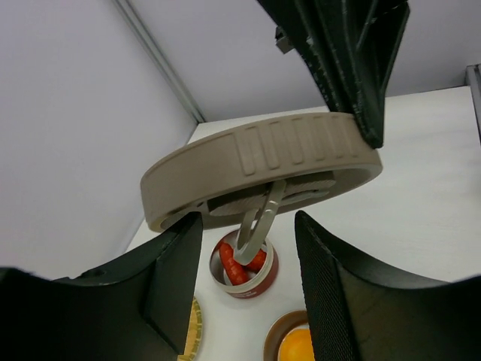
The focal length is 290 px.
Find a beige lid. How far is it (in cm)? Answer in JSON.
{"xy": [219, 177], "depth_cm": 10.0}
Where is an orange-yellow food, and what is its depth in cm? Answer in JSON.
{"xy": [296, 346], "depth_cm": 38.9}
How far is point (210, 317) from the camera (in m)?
0.502
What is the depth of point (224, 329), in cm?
47.9
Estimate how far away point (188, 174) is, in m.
0.105
